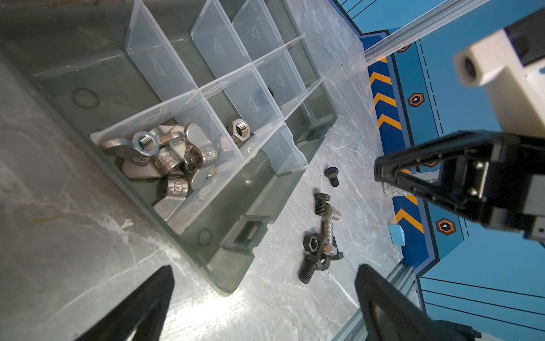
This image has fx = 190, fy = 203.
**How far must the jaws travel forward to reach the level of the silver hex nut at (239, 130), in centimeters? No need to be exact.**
16

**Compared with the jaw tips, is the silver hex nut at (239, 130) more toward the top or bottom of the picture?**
top

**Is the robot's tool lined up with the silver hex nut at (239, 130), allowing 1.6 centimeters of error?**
no

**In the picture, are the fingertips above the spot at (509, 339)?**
yes

